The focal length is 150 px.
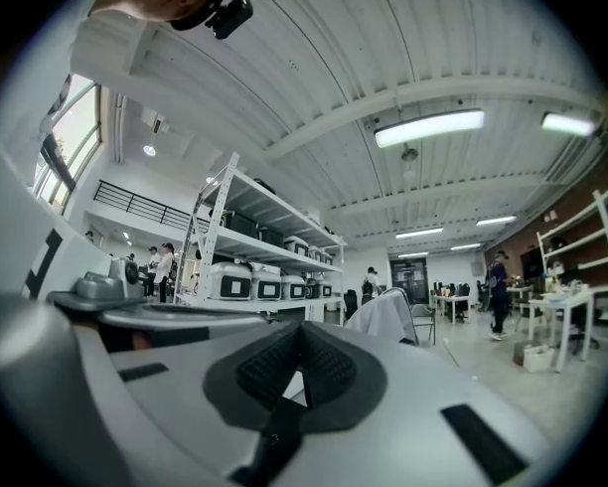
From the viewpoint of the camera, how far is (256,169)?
196.3 centimetres

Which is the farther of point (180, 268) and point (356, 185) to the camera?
point (356, 185)

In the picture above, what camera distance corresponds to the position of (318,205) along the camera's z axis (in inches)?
122.93

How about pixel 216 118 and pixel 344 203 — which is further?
pixel 344 203

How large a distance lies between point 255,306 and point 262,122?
1946mm

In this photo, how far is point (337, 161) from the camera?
206.8 cm

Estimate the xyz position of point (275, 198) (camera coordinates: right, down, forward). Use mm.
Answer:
(-238, -381, 1222)

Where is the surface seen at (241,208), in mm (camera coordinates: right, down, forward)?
(-606, -346, 1383)

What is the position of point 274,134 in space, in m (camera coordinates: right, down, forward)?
(-0.370, -1.388, 1.650)

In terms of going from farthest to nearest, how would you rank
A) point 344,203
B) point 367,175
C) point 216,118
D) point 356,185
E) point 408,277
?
point 408,277, point 344,203, point 356,185, point 367,175, point 216,118

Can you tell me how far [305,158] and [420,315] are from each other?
148.23 inches

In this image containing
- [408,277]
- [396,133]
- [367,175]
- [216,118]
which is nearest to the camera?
[396,133]

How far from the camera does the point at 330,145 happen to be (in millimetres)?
1800

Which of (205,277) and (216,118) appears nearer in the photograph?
(205,277)

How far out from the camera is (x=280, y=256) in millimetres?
1333

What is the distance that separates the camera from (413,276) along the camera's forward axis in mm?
4922

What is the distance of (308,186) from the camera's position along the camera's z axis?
8.870 ft

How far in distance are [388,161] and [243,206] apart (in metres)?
2.13

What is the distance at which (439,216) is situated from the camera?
3.11 meters

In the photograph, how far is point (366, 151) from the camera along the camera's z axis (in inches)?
71.90

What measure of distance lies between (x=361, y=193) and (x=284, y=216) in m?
1.98

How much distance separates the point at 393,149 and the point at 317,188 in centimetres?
146.0

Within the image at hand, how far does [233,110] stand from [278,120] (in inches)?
21.12
